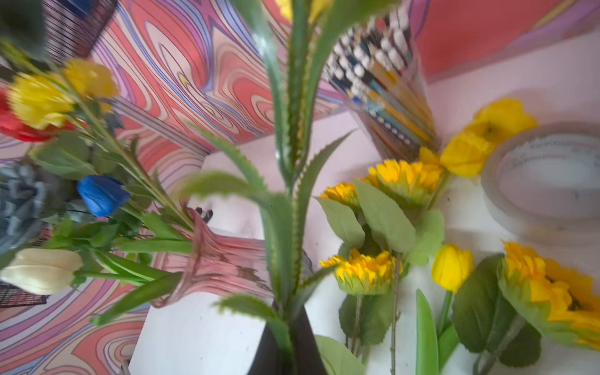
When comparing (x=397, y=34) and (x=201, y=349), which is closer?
(x=397, y=34)

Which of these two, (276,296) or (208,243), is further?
(208,243)

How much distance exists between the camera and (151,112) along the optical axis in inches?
29.50

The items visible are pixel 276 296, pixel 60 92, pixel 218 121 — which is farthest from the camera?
pixel 218 121

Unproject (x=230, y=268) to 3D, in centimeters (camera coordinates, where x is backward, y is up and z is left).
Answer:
(-25.0, -9.0, 7.1)

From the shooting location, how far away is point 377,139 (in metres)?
0.281

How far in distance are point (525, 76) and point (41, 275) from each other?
0.551 m

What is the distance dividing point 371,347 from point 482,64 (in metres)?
0.399

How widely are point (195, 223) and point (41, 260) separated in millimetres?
123

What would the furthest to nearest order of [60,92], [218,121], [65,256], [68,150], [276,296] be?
[218,121] → [68,150] → [65,256] → [60,92] → [276,296]

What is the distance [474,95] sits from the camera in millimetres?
294

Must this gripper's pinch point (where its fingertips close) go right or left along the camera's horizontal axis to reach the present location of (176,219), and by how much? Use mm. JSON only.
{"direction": "left", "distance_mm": 133}

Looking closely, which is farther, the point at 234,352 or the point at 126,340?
the point at 126,340

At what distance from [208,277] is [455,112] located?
386mm

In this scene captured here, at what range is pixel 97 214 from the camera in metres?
0.225

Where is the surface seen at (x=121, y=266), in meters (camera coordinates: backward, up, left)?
(-0.215, -0.076, 0.172)

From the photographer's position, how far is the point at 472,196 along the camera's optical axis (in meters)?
0.252

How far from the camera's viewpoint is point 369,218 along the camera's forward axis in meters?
0.273

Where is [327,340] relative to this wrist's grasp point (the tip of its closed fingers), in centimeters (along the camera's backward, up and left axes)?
(-13.7, -10.8, -4.1)

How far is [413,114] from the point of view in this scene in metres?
0.241

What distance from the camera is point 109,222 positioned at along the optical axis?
30.2 cm

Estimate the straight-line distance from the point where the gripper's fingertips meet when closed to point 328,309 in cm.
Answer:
26.2

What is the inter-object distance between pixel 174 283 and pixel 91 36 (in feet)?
2.033

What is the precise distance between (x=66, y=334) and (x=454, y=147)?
1002mm

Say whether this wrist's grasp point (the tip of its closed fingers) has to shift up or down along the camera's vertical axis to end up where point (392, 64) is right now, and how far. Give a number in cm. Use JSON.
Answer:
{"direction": "up", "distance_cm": 15.5}

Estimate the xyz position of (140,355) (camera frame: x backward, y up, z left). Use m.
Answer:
(-0.637, -0.477, 0.453)

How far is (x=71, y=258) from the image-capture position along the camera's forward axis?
0.196m
